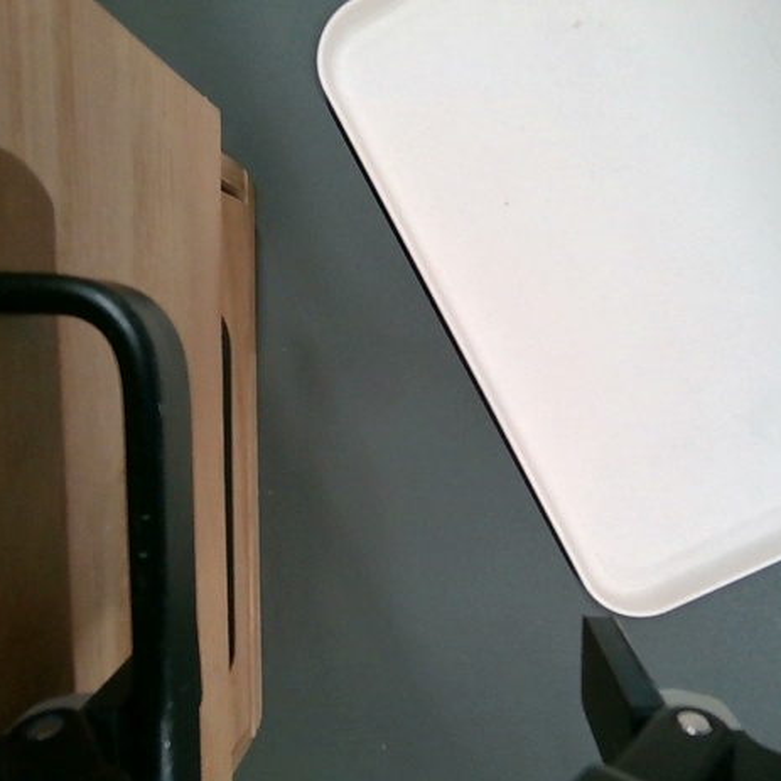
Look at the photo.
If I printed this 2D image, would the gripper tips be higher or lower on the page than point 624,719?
Higher
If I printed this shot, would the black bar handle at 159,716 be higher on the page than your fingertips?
No
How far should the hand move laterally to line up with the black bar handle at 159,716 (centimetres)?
Left by 3.8 centimeters
